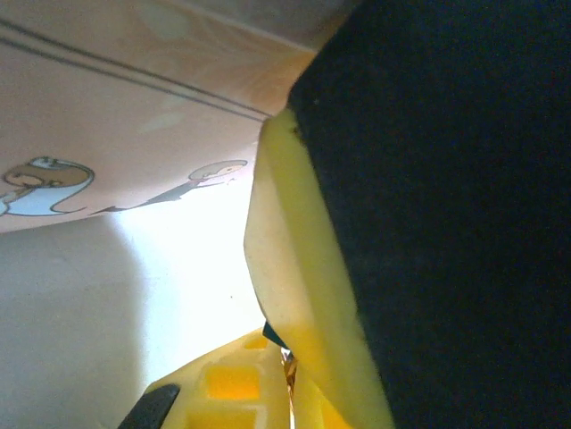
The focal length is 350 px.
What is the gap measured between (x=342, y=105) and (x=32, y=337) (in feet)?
0.250

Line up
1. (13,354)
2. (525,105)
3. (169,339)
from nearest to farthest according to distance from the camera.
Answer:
(525,105) → (13,354) → (169,339)

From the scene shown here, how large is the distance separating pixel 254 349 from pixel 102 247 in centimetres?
4.5

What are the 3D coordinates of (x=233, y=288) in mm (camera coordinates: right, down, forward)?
(-16, 23, 110)

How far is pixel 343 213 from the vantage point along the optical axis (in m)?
0.035

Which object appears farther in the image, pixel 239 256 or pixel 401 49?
pixel 239 256

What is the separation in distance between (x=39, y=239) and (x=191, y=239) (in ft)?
0.126

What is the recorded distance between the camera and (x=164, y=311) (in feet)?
0.301

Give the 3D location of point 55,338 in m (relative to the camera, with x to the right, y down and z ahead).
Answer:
(-0.048, 0.026, 0.073)

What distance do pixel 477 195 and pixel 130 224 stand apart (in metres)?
0.085

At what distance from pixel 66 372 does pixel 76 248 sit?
0.087ft

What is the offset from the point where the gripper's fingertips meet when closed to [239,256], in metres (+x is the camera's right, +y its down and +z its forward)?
(-0.017, -0.021, 0.022)

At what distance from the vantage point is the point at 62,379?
72 millimetres

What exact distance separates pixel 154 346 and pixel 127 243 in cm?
2.7

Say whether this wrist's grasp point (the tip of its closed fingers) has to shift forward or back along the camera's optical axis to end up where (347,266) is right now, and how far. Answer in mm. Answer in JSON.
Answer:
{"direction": "back", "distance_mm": 58}

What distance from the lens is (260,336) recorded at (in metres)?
0.083

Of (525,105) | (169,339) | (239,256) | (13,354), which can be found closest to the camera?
(525,105)

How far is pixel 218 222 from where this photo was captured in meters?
0.113

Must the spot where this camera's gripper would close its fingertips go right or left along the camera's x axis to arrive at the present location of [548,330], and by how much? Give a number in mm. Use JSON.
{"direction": "right", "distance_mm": 19}

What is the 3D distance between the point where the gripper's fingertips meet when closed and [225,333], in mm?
21

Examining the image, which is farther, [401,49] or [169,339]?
[169,339]

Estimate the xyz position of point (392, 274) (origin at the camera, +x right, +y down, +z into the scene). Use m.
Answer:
(0.010, 0.006, 0.032)

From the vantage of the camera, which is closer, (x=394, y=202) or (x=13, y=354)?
(x=394, y=202)

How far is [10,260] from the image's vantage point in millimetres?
72

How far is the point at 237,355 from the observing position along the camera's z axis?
0.243 ft

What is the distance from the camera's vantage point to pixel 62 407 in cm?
7.0

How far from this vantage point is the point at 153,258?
0.309 feet
